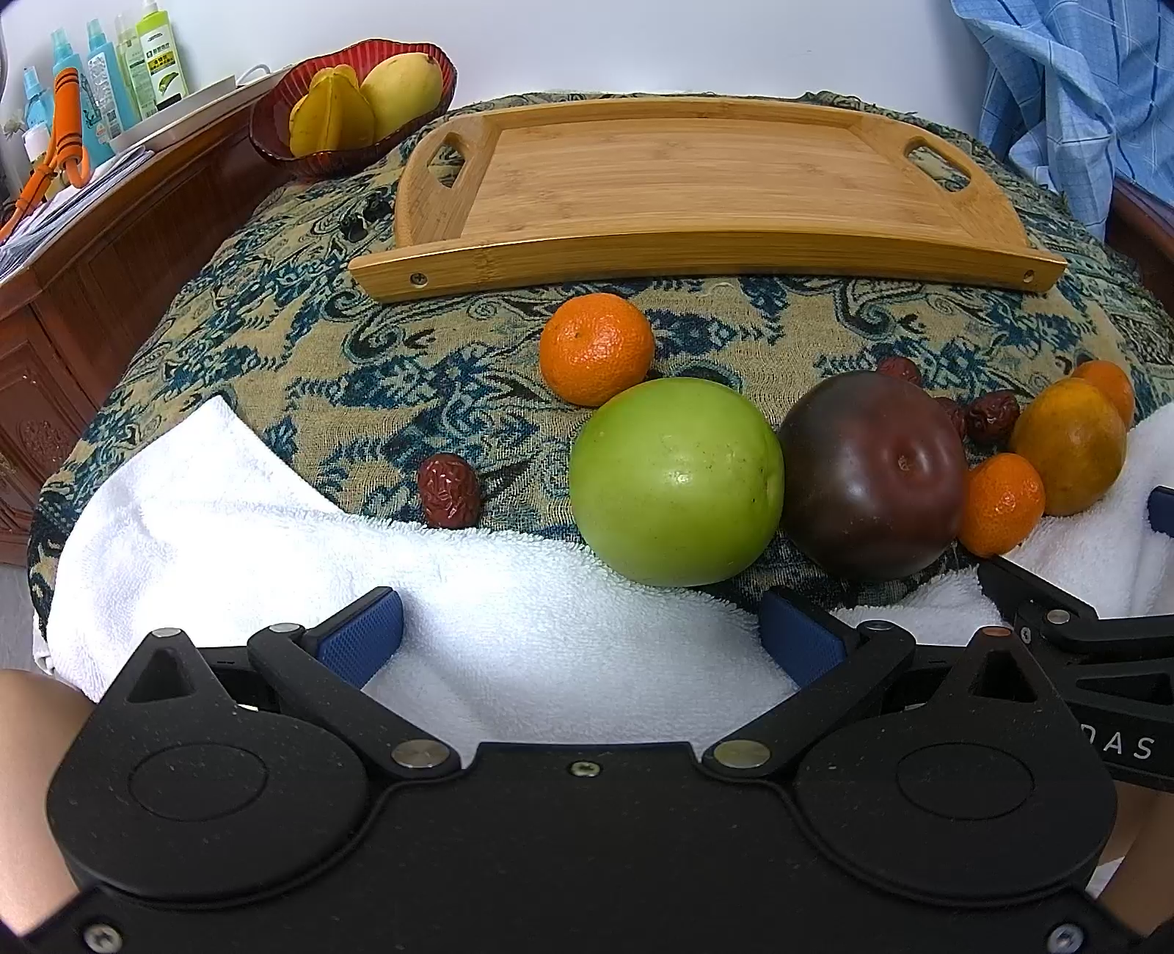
<question>Quick one: is the green apple at (676,481) under 10 centimeters wide? (Y/N)</question>
<answer>Y</answer>
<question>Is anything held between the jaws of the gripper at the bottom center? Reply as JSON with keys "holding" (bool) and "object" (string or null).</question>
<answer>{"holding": false, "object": null}</answer>
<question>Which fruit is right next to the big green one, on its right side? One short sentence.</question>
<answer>A round, dark purple fruit is right next to it.</answer>
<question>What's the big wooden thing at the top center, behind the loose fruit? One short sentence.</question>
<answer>It's an empty wooden tray with cut-out handles.</answer>
